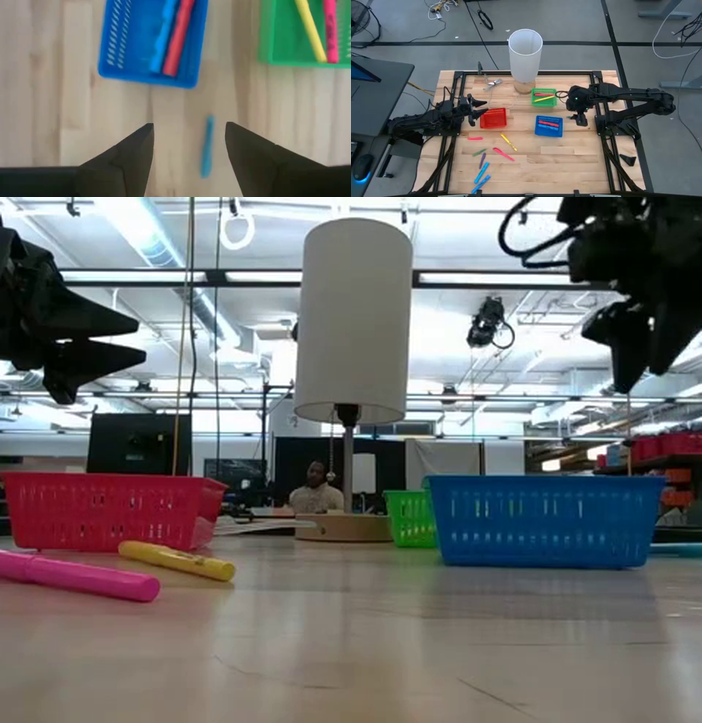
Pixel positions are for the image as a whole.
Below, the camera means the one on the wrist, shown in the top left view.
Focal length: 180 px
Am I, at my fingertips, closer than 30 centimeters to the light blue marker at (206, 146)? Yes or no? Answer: Yes
